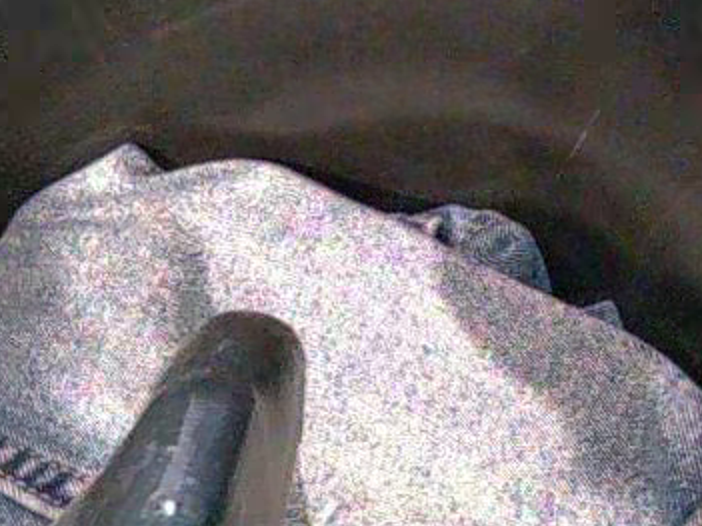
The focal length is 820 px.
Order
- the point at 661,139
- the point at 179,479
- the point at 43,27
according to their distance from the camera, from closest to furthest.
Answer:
the point at 179,479 → the point at 661,139 → the point at 43,27

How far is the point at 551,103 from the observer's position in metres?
0.17

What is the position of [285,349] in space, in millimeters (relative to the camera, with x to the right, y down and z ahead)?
(-7, 10, 92)

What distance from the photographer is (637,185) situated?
0.542ft

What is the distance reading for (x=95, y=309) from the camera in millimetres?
210

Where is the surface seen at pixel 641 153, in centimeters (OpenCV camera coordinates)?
(5.8, -2.2, 16.0)

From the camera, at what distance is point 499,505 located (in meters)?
0.17

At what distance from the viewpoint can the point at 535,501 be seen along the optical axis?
166 mm

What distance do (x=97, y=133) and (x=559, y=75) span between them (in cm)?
12.4

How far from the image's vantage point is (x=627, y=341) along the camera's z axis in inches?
6.43

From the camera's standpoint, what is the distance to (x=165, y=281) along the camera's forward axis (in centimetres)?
21.3

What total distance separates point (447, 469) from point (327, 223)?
6.7 centimetres

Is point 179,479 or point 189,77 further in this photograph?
point 189,77

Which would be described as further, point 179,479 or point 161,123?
point 161,123

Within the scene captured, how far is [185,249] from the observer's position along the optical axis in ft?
0.73

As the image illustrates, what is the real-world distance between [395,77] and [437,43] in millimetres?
15

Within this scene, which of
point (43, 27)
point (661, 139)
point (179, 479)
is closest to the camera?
point (179, 479)

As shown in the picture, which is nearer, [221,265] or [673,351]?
[673,351]

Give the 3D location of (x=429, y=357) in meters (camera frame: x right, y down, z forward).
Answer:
(0.017, 0.021, 0.183)

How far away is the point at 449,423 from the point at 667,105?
81 millimetres

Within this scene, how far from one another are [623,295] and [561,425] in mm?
37

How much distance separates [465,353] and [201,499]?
0.12m

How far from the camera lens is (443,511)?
0.18 m
